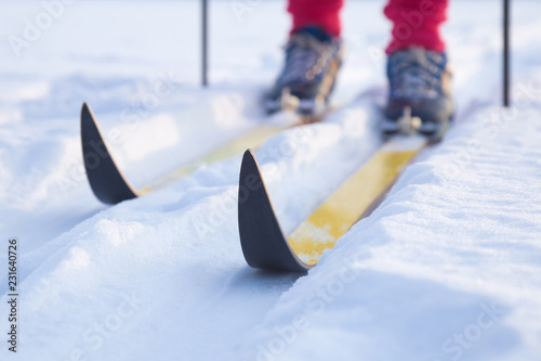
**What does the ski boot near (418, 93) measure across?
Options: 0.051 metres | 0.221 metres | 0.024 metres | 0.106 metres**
0.106 metres

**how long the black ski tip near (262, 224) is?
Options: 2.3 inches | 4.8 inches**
4.8 inches

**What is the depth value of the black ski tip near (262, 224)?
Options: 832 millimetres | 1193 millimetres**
832 millimetres

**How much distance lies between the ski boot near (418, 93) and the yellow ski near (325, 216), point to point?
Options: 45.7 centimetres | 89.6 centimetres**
45.7 centimetres

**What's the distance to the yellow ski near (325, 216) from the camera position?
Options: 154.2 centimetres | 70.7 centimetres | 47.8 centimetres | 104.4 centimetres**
104.4 centimetres

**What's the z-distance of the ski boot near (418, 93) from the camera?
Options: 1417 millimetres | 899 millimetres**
1417 millimetres

